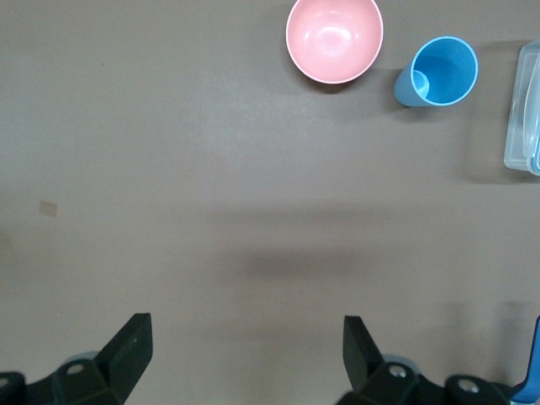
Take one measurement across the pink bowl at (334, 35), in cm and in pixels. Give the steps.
Actual size ≈ 13.3 cm
Opposite edges: (287, 41), (381, 41)
Apparent size = 381 − 287 = 94 px
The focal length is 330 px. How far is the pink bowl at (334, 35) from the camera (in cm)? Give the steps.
Depth = focal length × actual size / apparent size = 330 × 13.3 / 94 = 46.7 cm
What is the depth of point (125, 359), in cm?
12.2
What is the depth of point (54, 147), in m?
0.541
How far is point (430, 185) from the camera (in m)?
0.532
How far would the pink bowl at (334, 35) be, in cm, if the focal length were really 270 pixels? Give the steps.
Depth = focal length × actual size / apparent size = 270 × 13.3 / 94 = 38.2 cm
